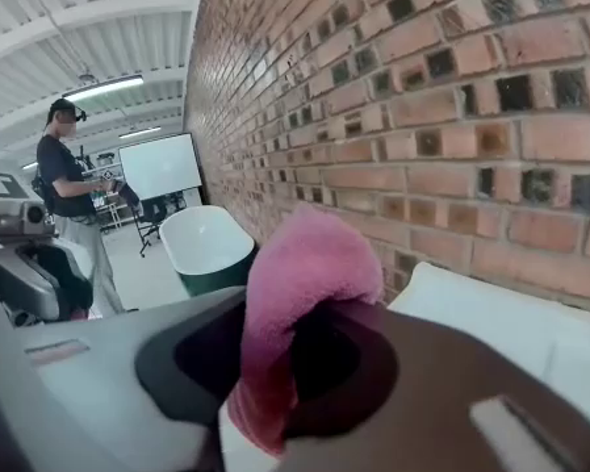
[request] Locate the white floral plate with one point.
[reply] I can't find the white floral plate in this picture.
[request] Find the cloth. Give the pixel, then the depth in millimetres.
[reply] [298, 280], 77 millimetres
